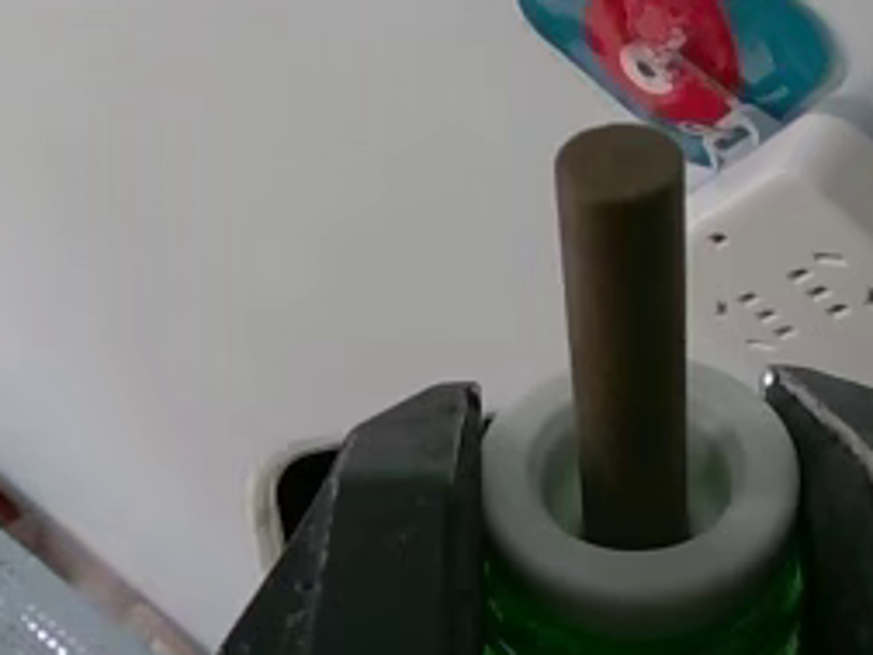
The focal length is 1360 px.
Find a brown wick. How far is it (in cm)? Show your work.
Position in the image: (614, 324)
Opposite edges: (620, 126), (620, 545)
Span in pixels = 545 - 126 = 419 px
Physical span: about 2.6 cm
Distance = focal length * physical span / span in pixels = 1360 * 2.6 / 419 = 8.4 cm
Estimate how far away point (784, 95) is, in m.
0.32
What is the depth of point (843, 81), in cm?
30.6
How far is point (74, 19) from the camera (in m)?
0.54
